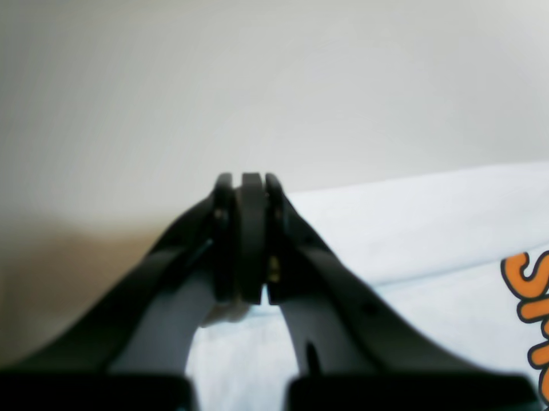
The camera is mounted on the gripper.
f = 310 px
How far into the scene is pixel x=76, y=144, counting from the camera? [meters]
0.207 m.
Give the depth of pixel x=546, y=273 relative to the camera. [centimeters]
25.8 cm.
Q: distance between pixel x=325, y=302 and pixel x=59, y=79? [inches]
10.0 in.
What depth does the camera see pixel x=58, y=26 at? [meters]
0.228 m.
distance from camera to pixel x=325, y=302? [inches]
2.8 in.
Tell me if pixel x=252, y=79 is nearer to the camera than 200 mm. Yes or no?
No.
